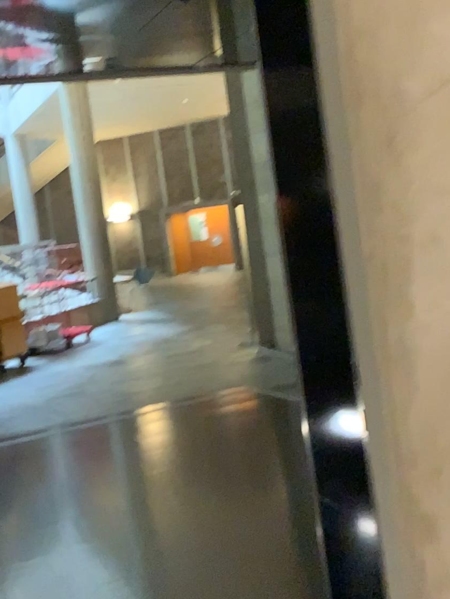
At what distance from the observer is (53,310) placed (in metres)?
2.07

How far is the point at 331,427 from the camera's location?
6.62 ft

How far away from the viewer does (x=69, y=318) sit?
2073 millimetres

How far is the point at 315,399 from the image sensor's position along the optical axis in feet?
7.08

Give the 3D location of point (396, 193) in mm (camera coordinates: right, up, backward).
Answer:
(343, 212, -1711)

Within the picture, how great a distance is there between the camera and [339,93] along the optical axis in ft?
5.81

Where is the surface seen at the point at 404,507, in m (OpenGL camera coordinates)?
(0.38, -0.44, -1.84)

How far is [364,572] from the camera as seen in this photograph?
1.99 metres

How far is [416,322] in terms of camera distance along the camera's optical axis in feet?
5.66

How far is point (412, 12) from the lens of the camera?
1595 mm

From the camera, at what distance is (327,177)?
186 cm
